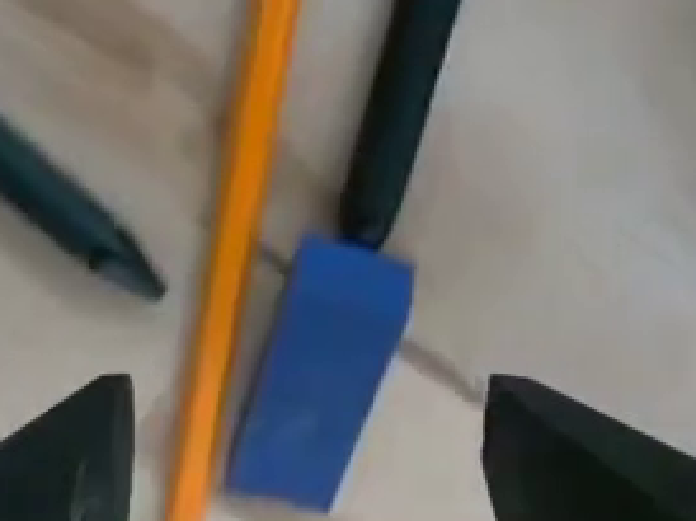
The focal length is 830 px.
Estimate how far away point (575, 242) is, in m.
0.146
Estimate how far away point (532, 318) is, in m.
0.149
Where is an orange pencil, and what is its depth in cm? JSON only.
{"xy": [255, 110], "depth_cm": 13.5}
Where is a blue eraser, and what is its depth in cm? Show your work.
Location: (349, 288)
Opposite edges: (264, 359), (375, 395)
Span in the image = √((375 - 264)² + (395 - 359)²) = 117 px
Actual span ≈ 2.1 cm
Depth = focal length × actual span / span in the image = 830 × 2.1 / 117 = 14.9 cm
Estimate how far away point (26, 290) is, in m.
0.143
